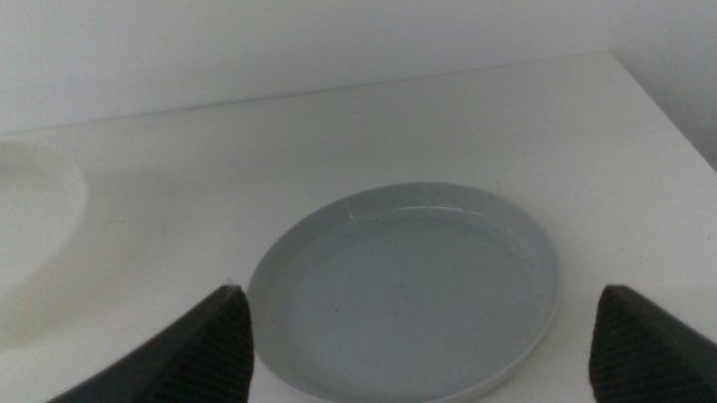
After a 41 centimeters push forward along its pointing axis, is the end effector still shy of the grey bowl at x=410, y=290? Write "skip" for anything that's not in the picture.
No.
